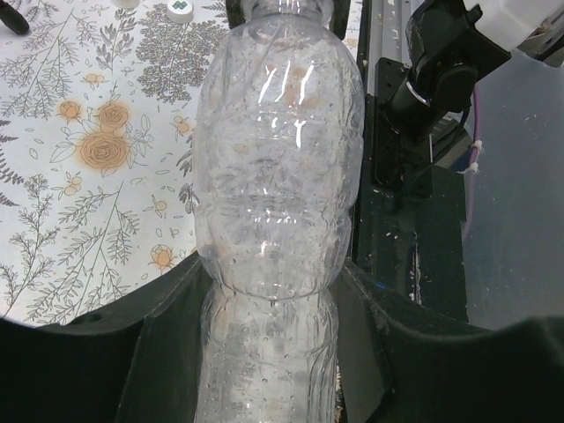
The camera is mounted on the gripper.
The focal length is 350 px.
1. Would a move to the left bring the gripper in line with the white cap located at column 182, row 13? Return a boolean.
True
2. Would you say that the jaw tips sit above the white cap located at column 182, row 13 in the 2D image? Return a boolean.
False
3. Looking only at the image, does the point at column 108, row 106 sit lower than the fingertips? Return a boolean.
False
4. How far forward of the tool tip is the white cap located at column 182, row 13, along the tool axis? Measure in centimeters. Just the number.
35.0
